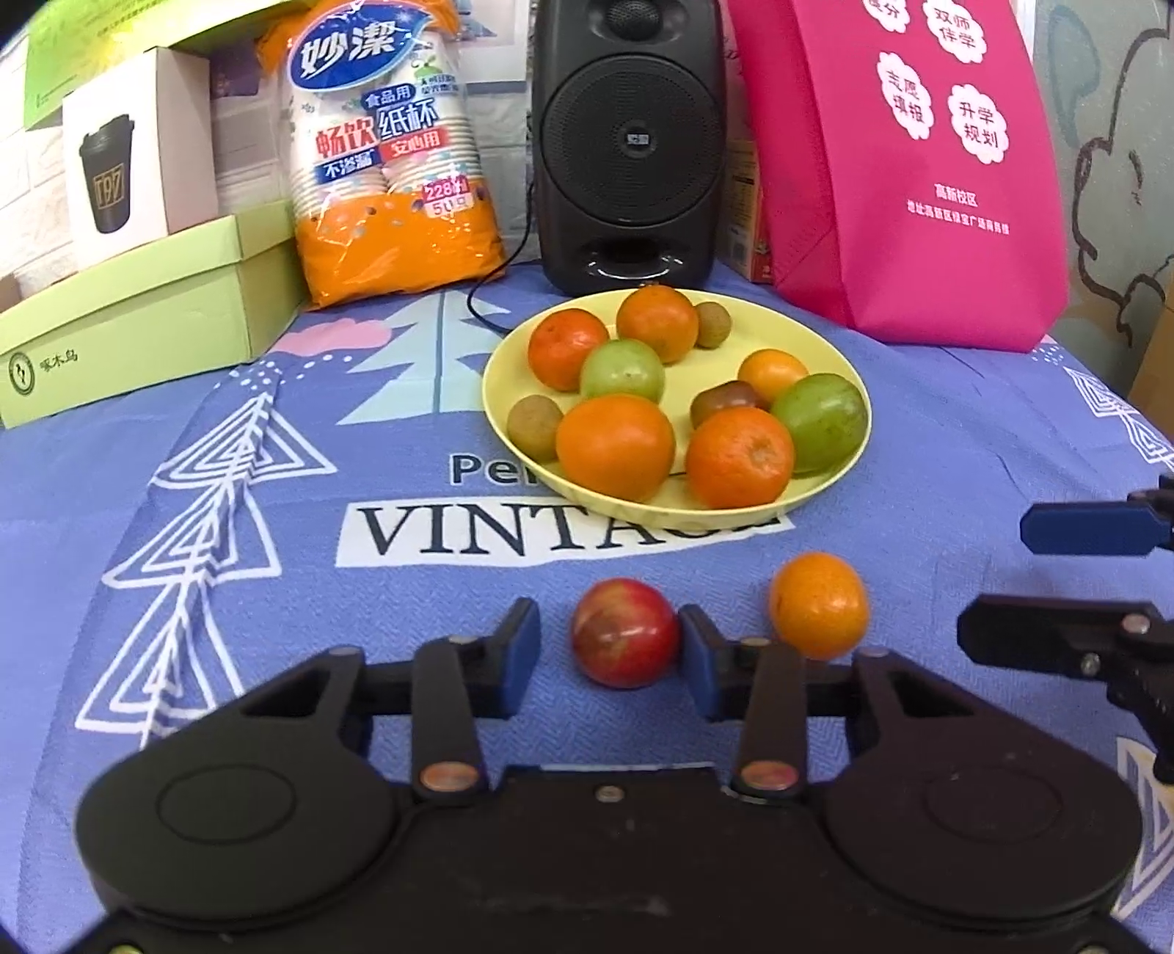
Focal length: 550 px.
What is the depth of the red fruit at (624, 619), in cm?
14.9
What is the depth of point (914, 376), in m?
0.28
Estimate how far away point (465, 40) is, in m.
0.32
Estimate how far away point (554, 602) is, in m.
0.17
